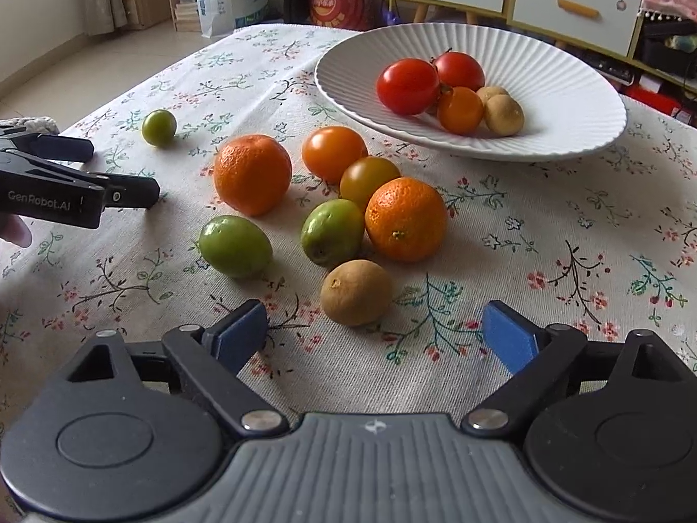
Placing a thin print of this photo face up on a lightbox and looking down, which side would the white ribbed plate seen at 573,111 appear on: right or left? -> right
If the flowered cloth seen at 665,232 were dragged vertically to the bottom of the photo, would the bottom-right quarter contain it? -> yes
Pulling the flowered cloth seen at 665,232 to centre it in the picture: is the leading edge its right or left side? -> left
